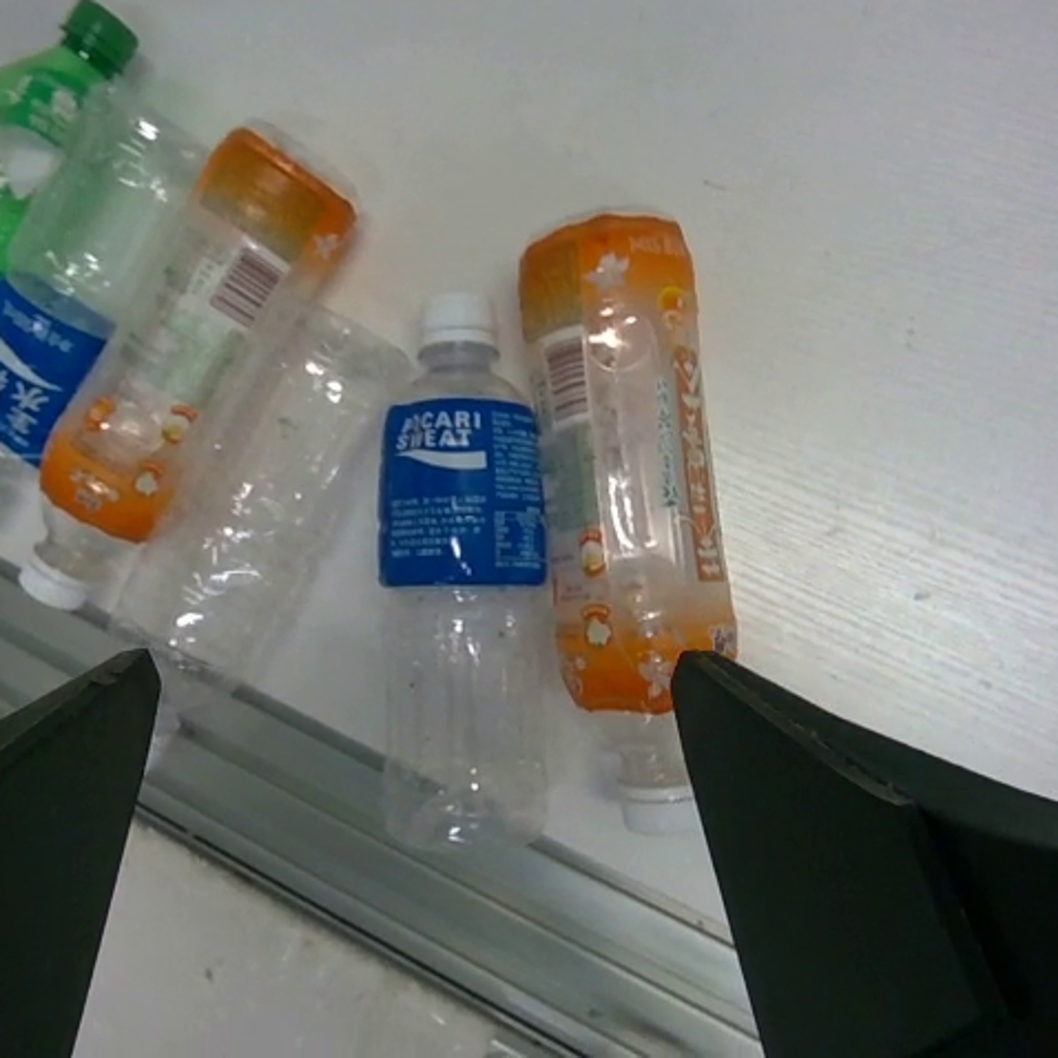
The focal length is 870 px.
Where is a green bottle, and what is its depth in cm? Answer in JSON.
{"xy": [5, 133], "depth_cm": 37.2}
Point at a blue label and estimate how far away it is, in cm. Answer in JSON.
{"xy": [463, 499], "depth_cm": 30.8}
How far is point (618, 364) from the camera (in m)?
0.30
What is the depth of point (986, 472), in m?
0.32
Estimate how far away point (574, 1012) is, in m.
0.35
